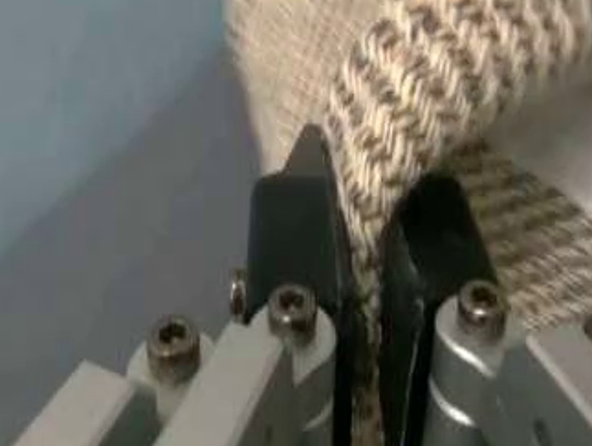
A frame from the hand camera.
Which is further off, point <490, 320> or point <149, 41>?
(A) point <149, 41> (B) point <490, 320>
Answer:
A
How far away does point <114, 65> sit from the point where this was shot?
(A) 784 mm (B) 386 mm
Answer:
B
Do you think point <107, 259> or point <184, 133> is closer to the camera?
(A) point <107, 259> (B) point <184, 133>
Answer:
A
